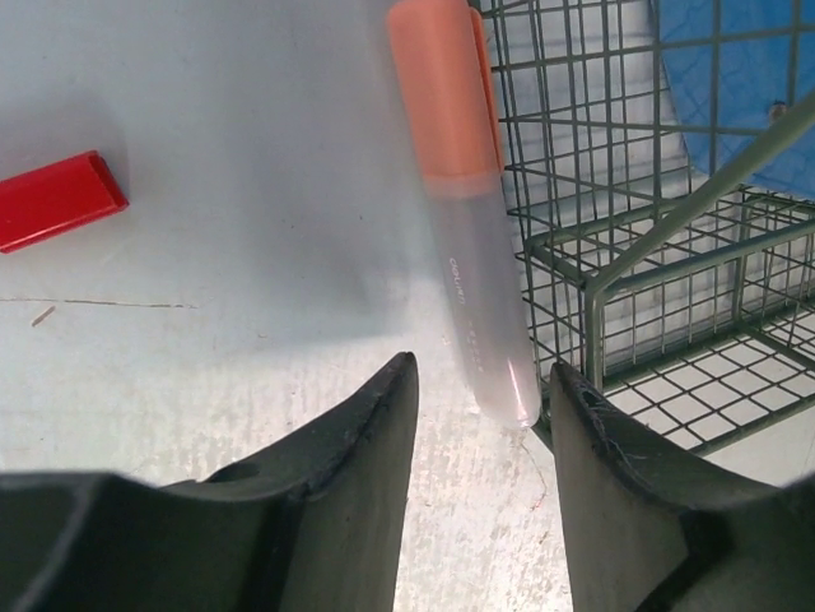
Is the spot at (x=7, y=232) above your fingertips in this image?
Yes.
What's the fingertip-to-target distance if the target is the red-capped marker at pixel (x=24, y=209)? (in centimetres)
The gap is 10.6 cm.
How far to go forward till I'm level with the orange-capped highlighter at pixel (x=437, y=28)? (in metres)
It's 0.044 m.
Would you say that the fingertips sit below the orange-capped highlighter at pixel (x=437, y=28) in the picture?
Yes.
